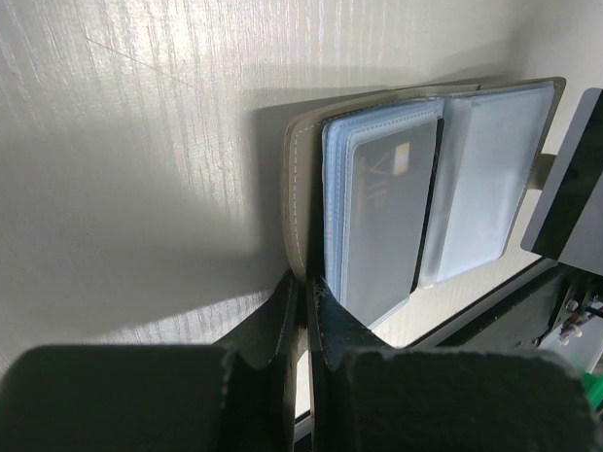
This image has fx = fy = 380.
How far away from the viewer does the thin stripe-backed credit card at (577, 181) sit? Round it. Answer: It's 17 centimeters away.
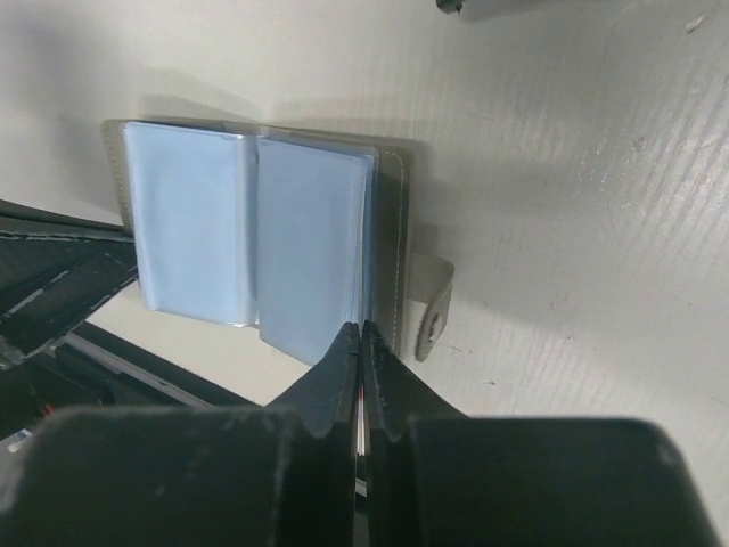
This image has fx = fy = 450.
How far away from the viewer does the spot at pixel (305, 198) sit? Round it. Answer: It's 18 centimeters away.
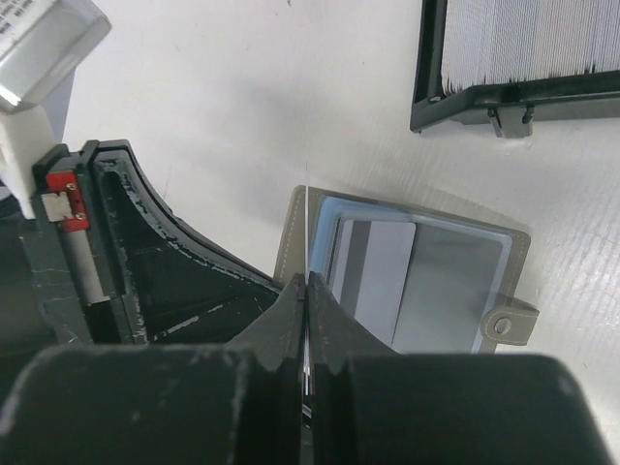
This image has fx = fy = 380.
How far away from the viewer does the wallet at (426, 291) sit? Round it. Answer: It's 26 centimeters away.
